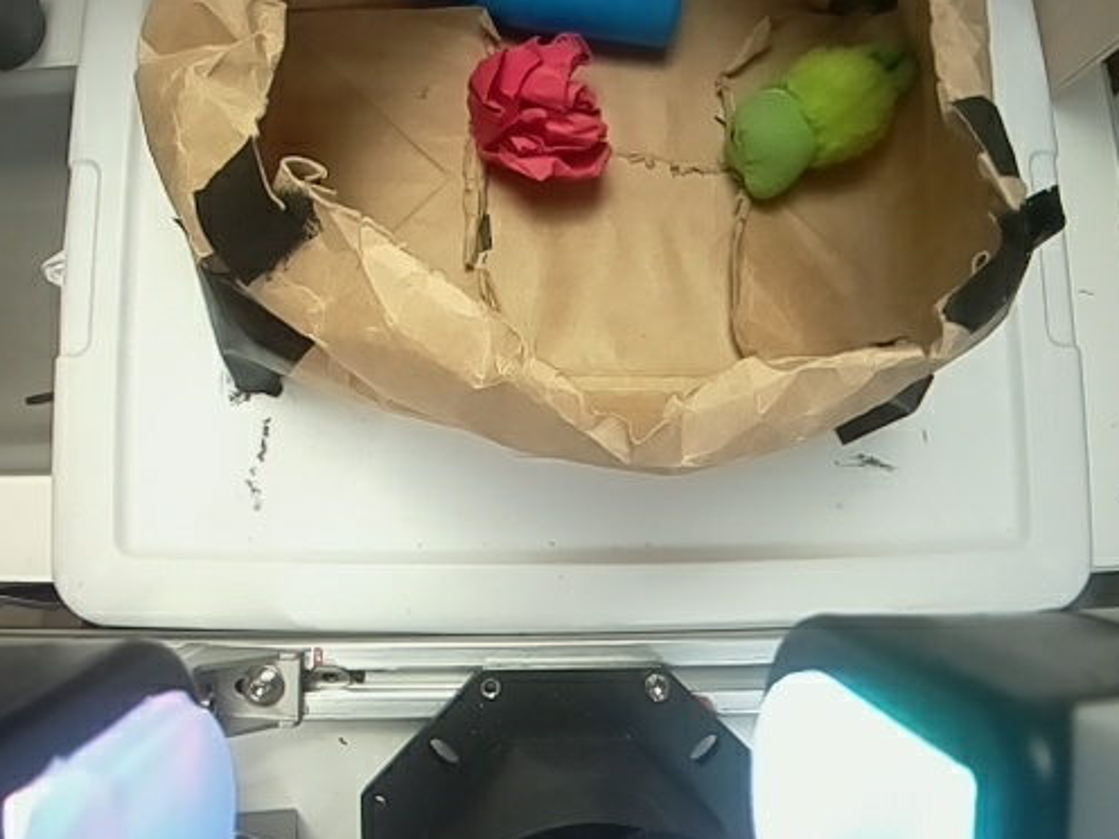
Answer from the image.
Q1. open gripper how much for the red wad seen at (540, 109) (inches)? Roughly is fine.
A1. My estimate is 2in.

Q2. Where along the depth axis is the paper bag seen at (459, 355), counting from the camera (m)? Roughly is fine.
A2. Around 0.17m.

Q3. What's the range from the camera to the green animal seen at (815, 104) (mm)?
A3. The camera is 267mm from the green animal seen at (815, 104).

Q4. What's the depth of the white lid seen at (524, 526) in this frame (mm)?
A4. Somewhere near 283mm.

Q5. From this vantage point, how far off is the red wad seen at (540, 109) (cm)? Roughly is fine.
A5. Depth: 26cm.

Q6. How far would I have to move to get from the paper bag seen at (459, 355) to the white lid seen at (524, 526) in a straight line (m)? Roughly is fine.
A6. Around 0.13m.

